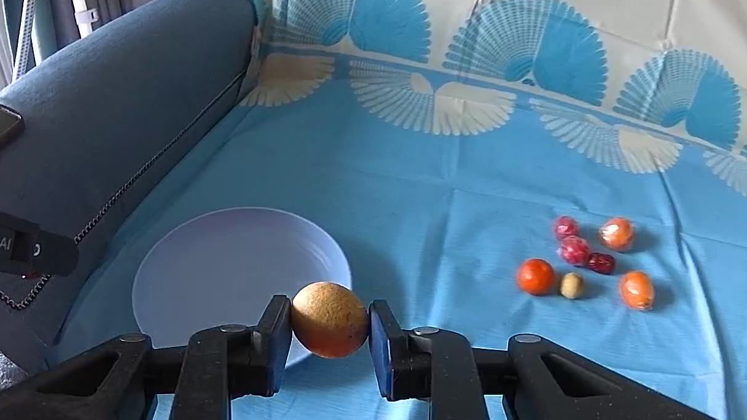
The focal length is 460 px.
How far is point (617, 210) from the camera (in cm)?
50.4
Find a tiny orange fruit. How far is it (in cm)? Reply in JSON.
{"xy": [534, 276], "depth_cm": 41.1}
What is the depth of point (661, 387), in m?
0.318
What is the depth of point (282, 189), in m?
0.541
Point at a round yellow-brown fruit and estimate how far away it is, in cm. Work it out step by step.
Location: (329, 320)
Edges: (302, 344), (355, 296)
Size in pixels = √((355 - 302)² + (344 - 296)²) = 72 px
Physical size ≈ 2.2 cm
Depth = focal length × physical size / size in pixels = 460 × 2.2 / 72 = 14.1 cm
